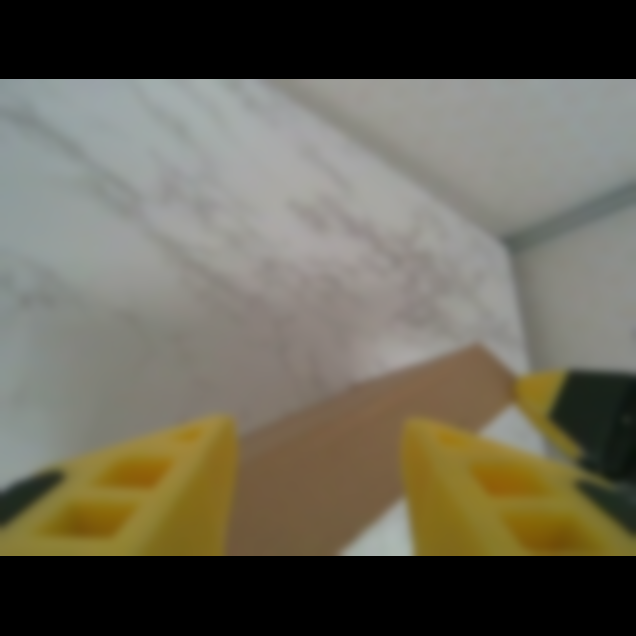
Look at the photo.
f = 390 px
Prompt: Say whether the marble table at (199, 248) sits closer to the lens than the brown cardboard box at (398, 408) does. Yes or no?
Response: No.

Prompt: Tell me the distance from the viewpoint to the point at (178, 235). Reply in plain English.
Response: The depth at the point at (178, 235) is 13.9 inches.

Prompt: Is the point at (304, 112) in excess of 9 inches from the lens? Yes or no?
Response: Yes.

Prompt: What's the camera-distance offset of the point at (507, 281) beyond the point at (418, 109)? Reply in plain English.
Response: The camera's distance to the point at (507, 281) is greater than its distance to the point at (418, 109) by 9.2 inches.

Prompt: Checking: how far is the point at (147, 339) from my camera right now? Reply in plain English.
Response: The point at (147, 339) appears at a camera distance of 12.2 inches.

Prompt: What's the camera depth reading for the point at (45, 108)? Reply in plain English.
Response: From where the picture was taken, the point at (45, 108) is about 12.3 inches away.

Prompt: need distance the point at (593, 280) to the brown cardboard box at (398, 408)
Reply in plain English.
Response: The straight-line distance between the point at (593, 280) and the brown cardboard box at (398, 408) is 27.6 inches.

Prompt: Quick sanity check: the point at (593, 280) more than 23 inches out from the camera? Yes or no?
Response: Yes.

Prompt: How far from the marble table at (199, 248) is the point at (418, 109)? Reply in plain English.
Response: distance from the point at (418, 109) to the marble table at (199, 248) is roughly 15.3 inches

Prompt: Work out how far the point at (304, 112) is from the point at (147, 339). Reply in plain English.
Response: The real-world distance between the point at (304, 112) and the point at (147, 339) is approximately 15.1 inches.

